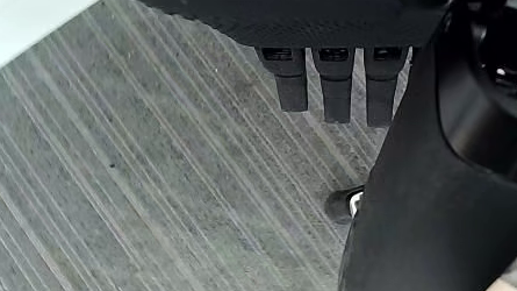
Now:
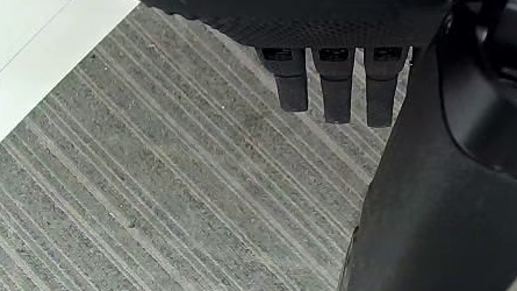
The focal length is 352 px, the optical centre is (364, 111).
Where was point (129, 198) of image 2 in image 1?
[113, 139]
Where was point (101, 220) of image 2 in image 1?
[84, 156]
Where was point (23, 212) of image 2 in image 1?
[9, 138]
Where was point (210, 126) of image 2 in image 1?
[202, 85]
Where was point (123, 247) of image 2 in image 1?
[100, 184]
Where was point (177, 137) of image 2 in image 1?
[168, 90]
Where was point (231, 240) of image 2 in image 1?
[204, 193]
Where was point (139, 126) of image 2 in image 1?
[135, 74]
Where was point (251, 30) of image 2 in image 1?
on the gripper
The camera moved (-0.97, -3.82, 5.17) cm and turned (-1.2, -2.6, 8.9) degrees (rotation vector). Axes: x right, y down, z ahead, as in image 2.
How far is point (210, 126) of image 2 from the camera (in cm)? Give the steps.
In image 1: (202, 85)
Lens distortion: small
Corrected for the turn = (202, 85) rotated by (1.2, 2.6, -8.9) degrees = (218, 102)
Shift in y = 102 − 126 = -24 px
Pixels from centre = 102 − 111 = -9 px
Depth = (focal length × move down − pixels from centre × move ahead) / shift = (352 × (-3.82) − (-9) × 5.17) / (-24) = (-1344.64 − (-46.53)) / (-24) = -1298.11 / (-24) = 54.1 cm
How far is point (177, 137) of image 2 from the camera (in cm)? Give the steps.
In image 1: (168, 90)
Lens distortion: small
Corrected for the turn = (168, 90) rotated by (1.2, 2.6, -8.9) degrees = (187, 112)
Shift in y = 112 − 137 = -25 px
Pixels from centre = 112 − 111 = 1 px
Depth = (focal length × move down − pixels from centre × move ahead) / shift = (352 × (-3.82) − 1 × 5.17) / (-25) = (-1344.64 − 5.17) / (-25) = -1349.81 / (-25) = 54.0 cm
